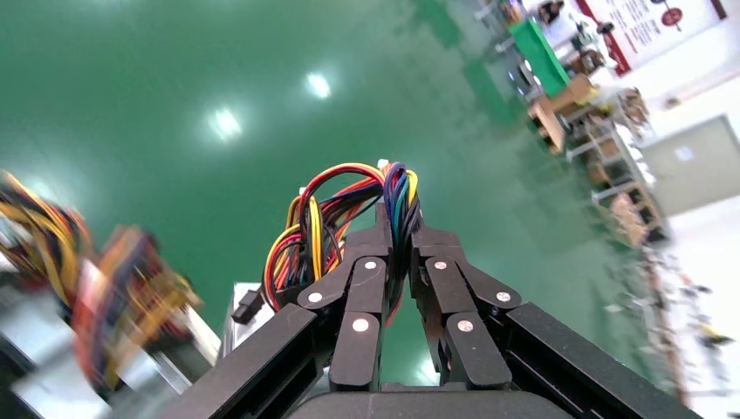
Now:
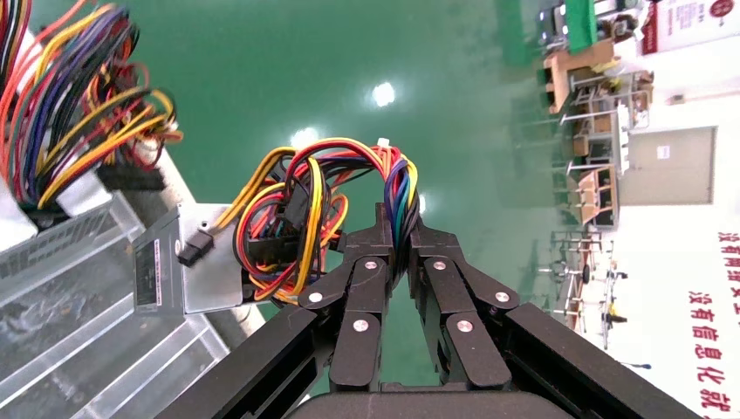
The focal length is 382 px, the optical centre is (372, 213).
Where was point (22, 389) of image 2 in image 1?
out of view
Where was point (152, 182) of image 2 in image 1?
[193, 344]
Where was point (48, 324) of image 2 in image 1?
out of view
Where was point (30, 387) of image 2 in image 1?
out of view
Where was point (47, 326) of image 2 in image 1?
out of view
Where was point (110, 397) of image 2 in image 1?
out of view
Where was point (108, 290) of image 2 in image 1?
out of view
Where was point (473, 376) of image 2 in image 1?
on the gripper
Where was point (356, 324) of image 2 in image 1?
on the gripper
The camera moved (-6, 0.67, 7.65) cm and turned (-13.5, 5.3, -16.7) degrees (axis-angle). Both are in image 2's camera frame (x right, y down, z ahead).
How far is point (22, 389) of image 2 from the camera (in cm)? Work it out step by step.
Same point in image 1: out of view, so can't triangulate
Depth by eye: about 36.7 cm
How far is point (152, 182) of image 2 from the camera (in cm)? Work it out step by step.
Same point in image 1: (193, 344)
Lens distortion: small
With the camera's turn undone = (193, 344) rotated by (13.5, -5.3, 16.7) degrees = (137, 193)
Parallax in x = 137 - 152 = -15 px
Pixels from centre = 137 - 372 = -235 px
Depth = (focal length * move right - pixels from centre * move ahead) / parallax = (382 * (-6) - (-235) * 7.65) / (-15) = (-2292 - (-1797.75)) / (-15) = -494.25 / (-15) = 33.0 cm
